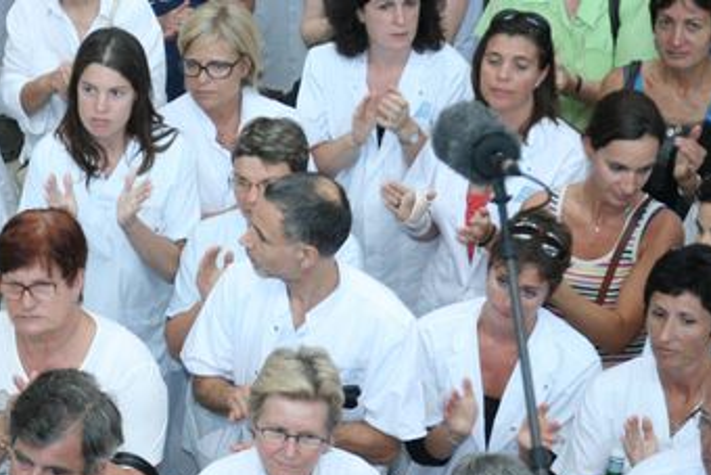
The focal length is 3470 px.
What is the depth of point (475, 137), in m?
6.203
